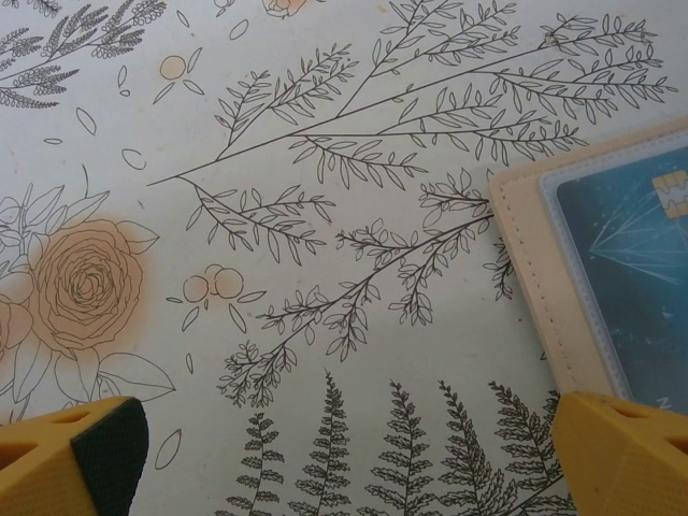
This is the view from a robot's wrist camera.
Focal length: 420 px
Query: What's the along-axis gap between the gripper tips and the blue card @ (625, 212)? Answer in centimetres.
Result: 3.0 centimetres
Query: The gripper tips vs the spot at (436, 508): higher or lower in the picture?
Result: higher
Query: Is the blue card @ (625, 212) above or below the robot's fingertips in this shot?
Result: above
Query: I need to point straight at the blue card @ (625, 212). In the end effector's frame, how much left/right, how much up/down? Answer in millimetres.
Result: right 68 millimetres, up 37 millimetres
